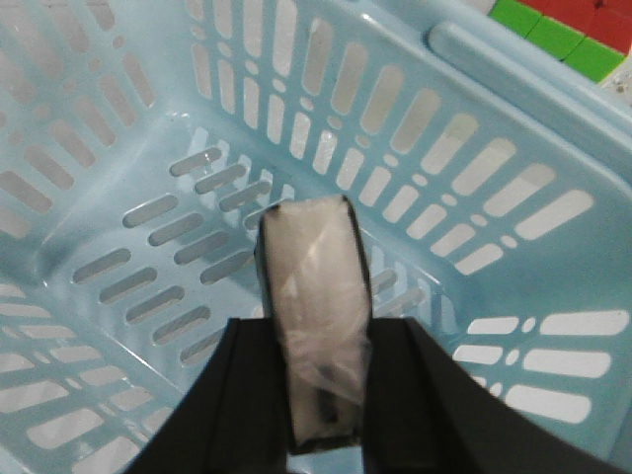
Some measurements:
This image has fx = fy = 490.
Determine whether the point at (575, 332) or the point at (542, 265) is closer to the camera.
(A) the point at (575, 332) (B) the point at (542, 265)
A
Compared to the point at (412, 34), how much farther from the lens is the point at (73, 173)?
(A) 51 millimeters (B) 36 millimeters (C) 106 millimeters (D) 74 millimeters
C
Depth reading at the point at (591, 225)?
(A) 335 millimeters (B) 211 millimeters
B
